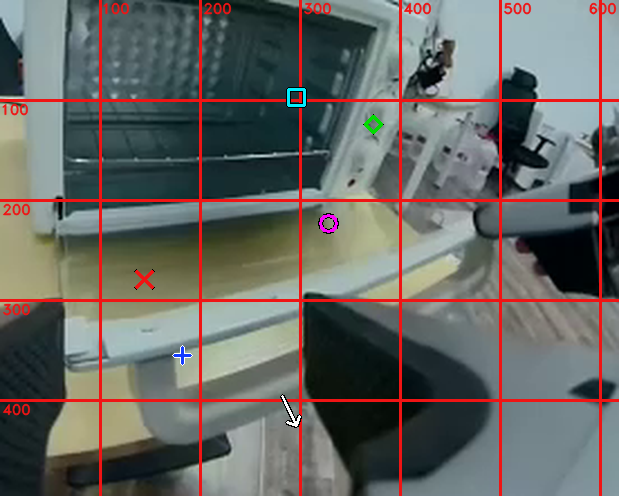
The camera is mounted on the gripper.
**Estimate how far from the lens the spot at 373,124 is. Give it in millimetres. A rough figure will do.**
409

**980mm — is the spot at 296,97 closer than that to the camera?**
Yep.

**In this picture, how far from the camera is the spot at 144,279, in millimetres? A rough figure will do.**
292

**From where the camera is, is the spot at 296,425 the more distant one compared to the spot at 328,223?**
Yep.

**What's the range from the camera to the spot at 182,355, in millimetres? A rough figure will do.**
259

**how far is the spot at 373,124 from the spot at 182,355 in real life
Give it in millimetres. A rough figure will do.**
326

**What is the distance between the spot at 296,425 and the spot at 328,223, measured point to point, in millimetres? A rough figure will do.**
803

